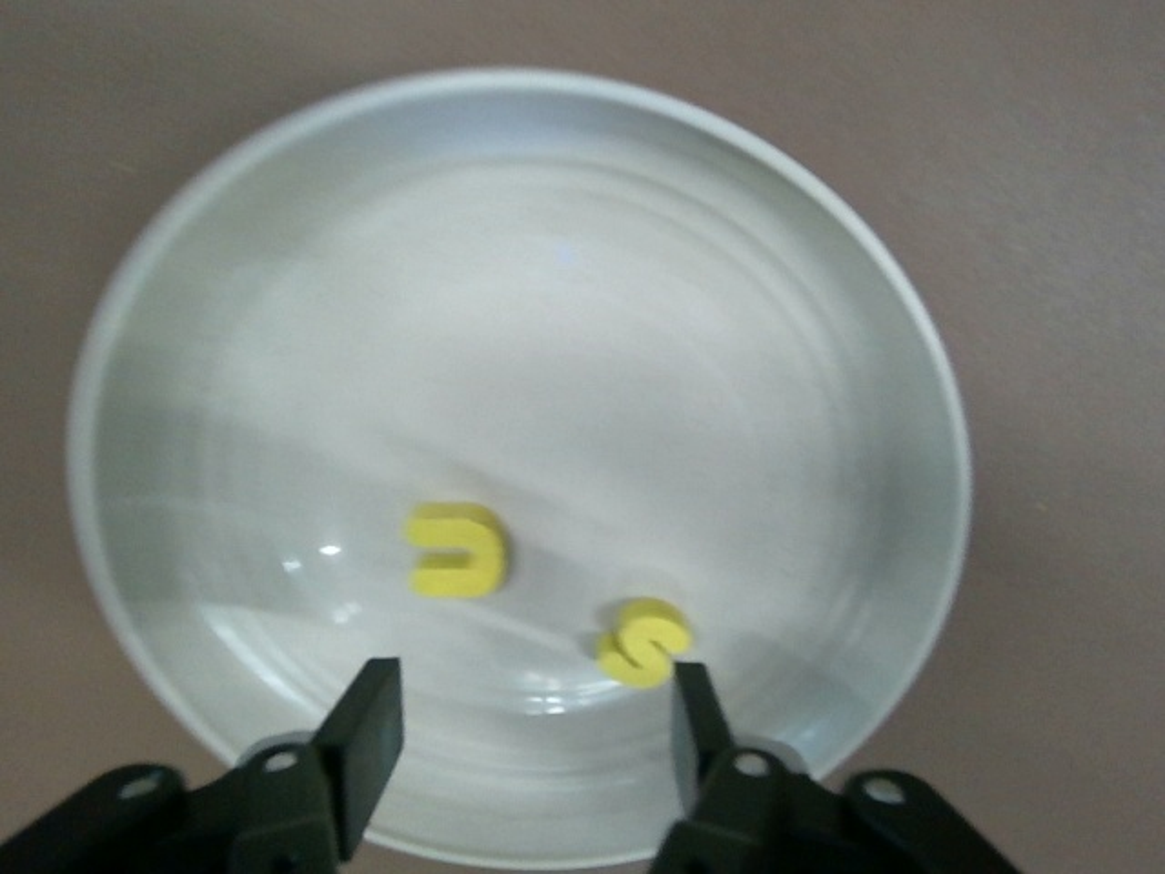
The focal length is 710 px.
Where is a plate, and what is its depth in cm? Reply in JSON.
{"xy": [556, 301], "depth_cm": 15.8}
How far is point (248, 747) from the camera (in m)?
0.184
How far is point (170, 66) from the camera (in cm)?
14.6
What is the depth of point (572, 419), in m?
0.169
